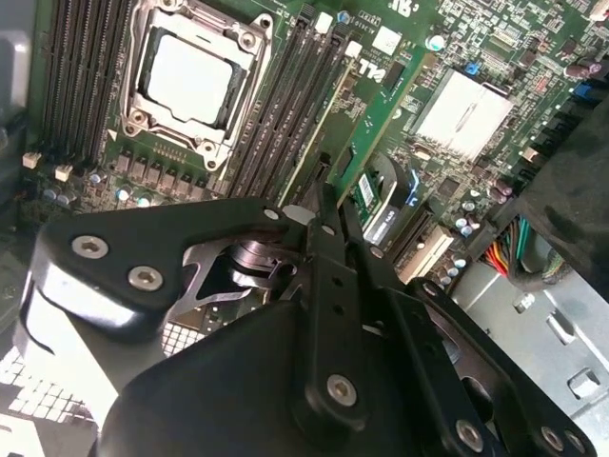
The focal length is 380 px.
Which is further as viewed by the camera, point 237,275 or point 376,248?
point 376,248

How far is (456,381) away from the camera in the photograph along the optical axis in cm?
7.9

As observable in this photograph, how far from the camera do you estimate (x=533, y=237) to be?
0.246 metres

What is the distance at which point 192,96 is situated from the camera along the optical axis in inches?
8.91

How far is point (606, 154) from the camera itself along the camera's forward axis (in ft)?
0.625

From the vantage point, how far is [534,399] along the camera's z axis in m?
0.090

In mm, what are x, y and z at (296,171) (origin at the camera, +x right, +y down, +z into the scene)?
(-4, -34, 240)

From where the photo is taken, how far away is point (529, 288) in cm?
22.5

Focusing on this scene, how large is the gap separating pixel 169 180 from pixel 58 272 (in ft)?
0.648

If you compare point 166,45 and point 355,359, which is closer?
point 355,359

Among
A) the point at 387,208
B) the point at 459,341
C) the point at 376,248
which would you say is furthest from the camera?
the point at 387,208

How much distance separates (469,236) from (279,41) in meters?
0.186

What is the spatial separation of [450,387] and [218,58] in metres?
0.206

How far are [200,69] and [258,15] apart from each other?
4.5 cm

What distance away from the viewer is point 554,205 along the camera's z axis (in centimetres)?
20.9

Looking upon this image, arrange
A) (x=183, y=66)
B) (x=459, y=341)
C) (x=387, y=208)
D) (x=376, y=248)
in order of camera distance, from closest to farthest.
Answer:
1. (x=459, y=341)
2. (x=376, y=248)
3. (x=387, y=208)
4. (x=183, y=66)

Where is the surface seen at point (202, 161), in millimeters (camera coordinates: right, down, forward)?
(-68, -43, 254)

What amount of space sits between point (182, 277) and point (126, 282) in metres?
0.012

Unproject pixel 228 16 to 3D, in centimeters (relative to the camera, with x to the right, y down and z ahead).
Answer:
(-4.1, -11.5, 20.7)

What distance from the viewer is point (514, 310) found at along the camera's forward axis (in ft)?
0.793

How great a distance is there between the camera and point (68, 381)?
0.077 metres

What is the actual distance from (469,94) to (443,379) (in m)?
0.193
